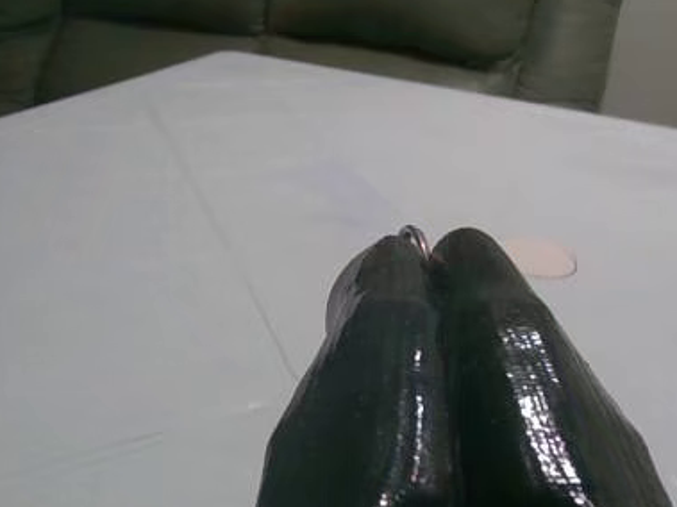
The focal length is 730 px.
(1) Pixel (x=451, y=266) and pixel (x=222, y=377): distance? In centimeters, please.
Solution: approximately 18.6 cm
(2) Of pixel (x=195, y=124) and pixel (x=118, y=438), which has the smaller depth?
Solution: pixel (x=118, y=438)
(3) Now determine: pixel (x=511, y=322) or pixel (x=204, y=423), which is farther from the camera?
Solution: pixel (x=204, y=423)
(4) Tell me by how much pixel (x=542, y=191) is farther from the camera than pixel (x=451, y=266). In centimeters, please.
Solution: approximately 39.0 cm
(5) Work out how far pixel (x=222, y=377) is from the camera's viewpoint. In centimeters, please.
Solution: approximately 25.9 cm
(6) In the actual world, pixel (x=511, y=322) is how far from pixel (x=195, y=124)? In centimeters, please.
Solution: approximately 48.3 cm
